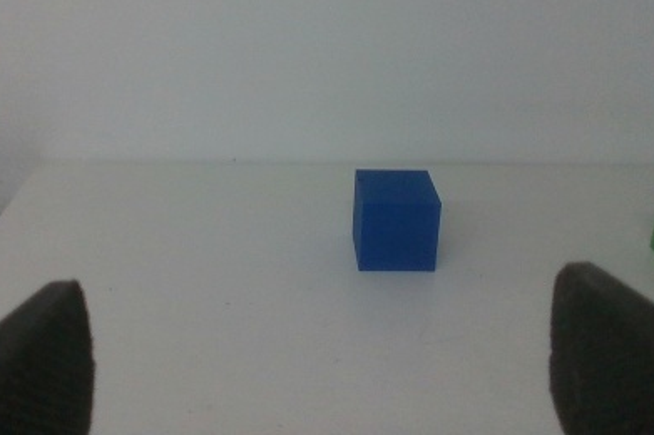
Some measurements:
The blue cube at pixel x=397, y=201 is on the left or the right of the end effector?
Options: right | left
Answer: right
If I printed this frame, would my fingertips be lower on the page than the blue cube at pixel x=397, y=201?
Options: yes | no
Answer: yes
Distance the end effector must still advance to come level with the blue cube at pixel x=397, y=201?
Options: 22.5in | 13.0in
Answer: 13.0in
